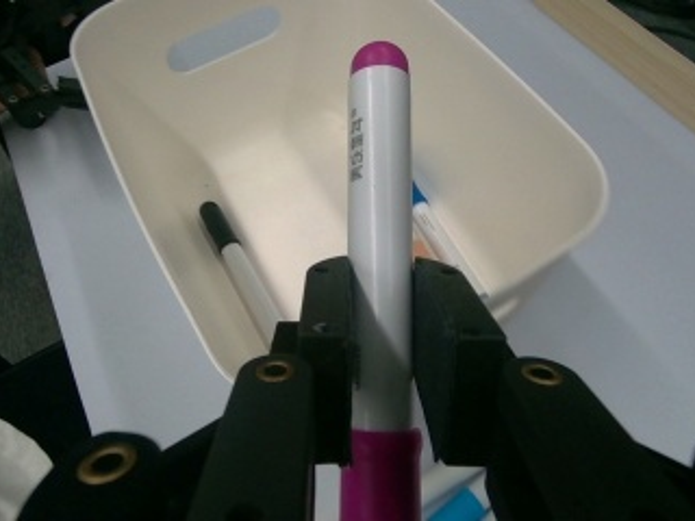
Query: I'd like to know the distance between the marker barrel @ (378,218) and the spot at (27,380). In mm, please. No need to be exact.
Result: It comes to 491 millimeters.
Query: Tell me how far into the scene the marker barrel @ (378,218) sits, measured from the camera. In mm, please. No need to be exact.
Result: Estimated at 99 millimeters.
Query: Tell me the depth offset from the black-capped pen @ (237,265) to the spot at (1,409). In mm, please. No need to be exact.
Result: The spot at (1,409) is 100 millimeters farther back.
Query: What's the depth to the spot at (153,157) (mm)? No need to be exact.
Result: The camera is 312 millimeters from the spot at (153,157).
